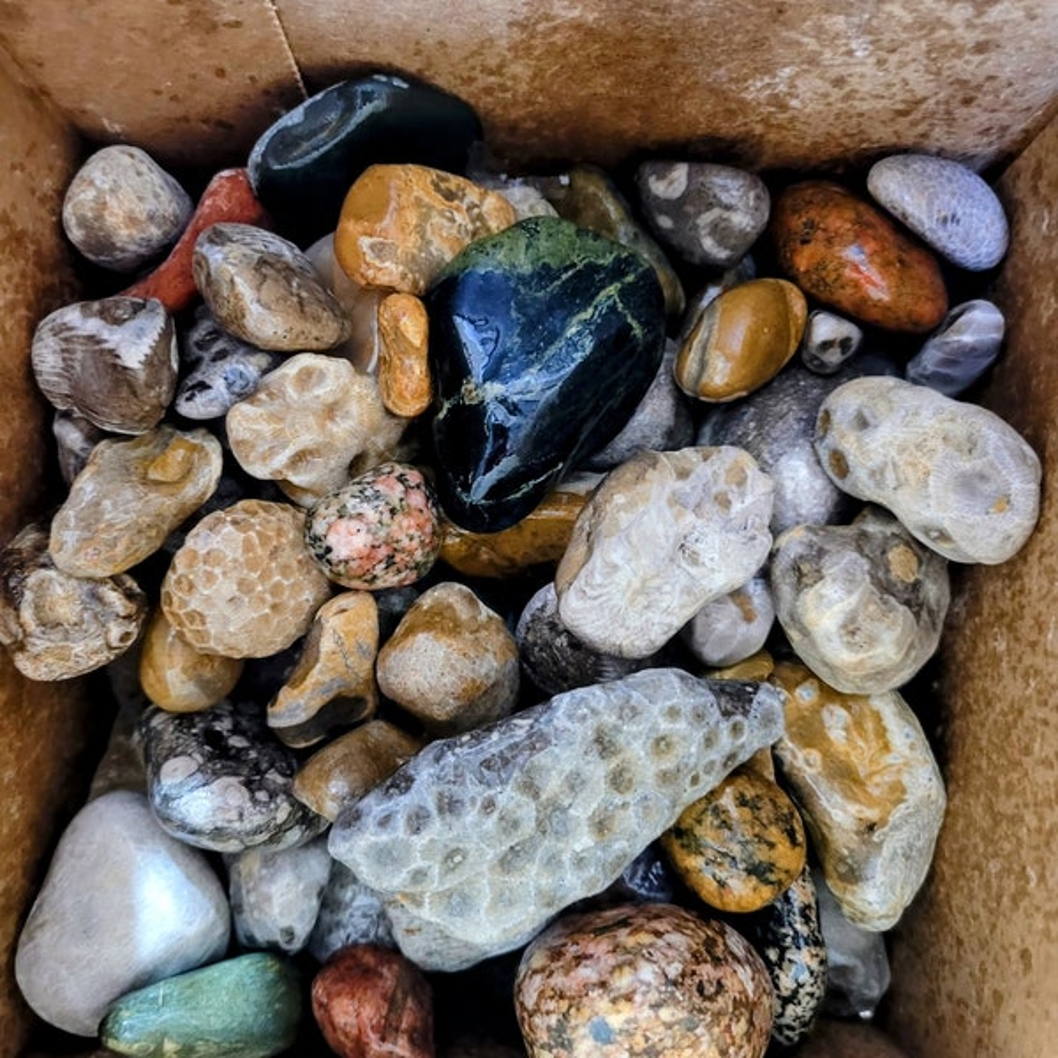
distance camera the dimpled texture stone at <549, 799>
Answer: about 28.9 cm
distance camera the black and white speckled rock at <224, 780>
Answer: about 30.5 cm
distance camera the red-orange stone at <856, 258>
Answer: about 32.0 cm
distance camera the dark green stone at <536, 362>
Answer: about 30.0 cm
